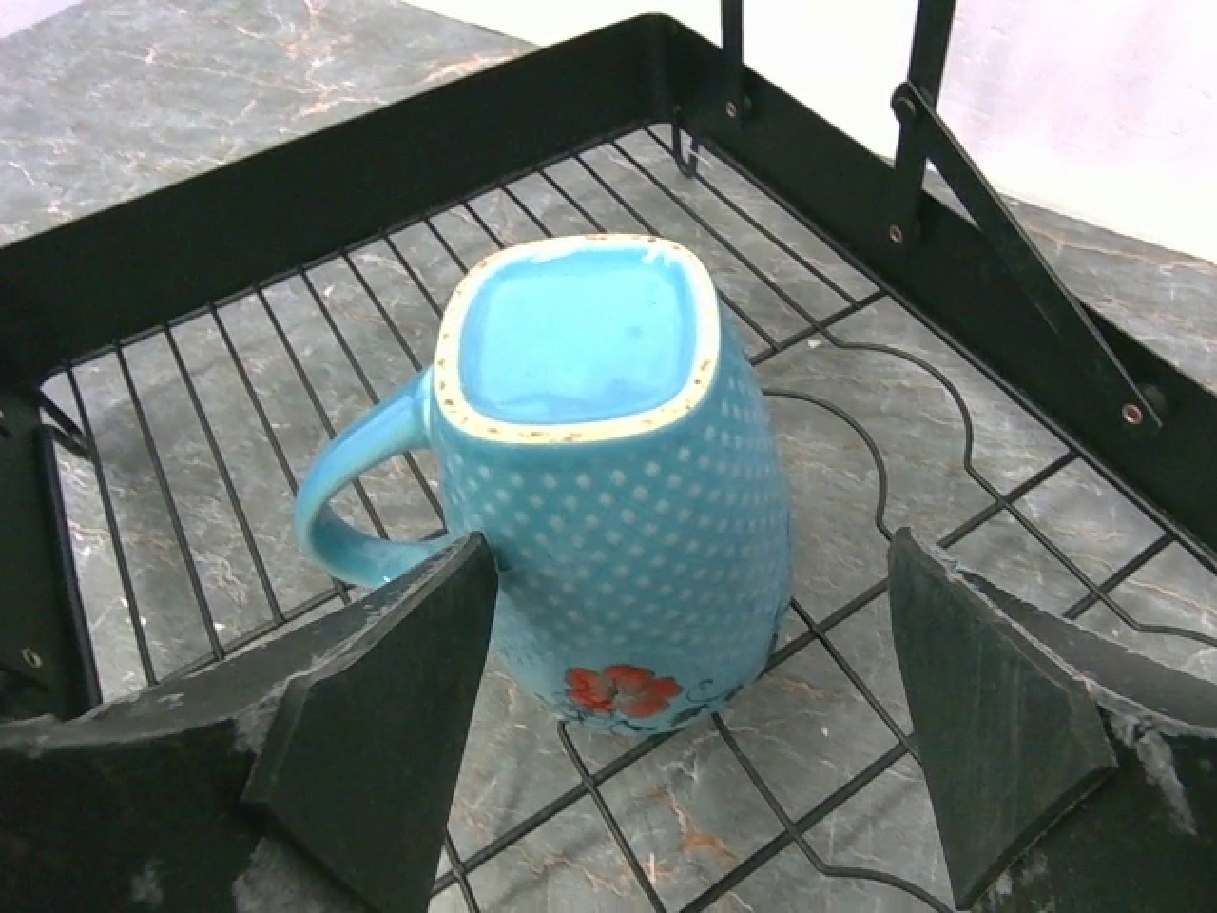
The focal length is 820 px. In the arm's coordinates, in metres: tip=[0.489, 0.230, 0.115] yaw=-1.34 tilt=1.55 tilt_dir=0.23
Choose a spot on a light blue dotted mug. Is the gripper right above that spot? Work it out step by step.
Light blue dotted mug: at (586, 413)
Spot straight below the gripper: (688, 551)
Gap right in the picture ≈ -0.015 m
Gap up in the picture ≈ 0.009 m
Picture right, in the arm's axes = (cos(yaw), sin(yaw)) = (cos(-1.34), sin(-1.34)) = (0.229, -0.973)
Picture up, in the arm's axes = (-sin(yaw), cos(yaw)) = (0.973, 0.229)
Move = gap right × picture right + gap up × picture up = -0.015 × (0.229, -0.973) + 0.009 × (0.973, 0.229) = (0.005, 0.017) m
Goal = tip + move = (0.489, 0.230) + (0.005, 0.017) = (0.494, 0.247) m
Length of the move = √(0.005² + 0.017²) = 0.018 m
Lined up (within 0.02 m)? 0.018 < 0.02, so yes
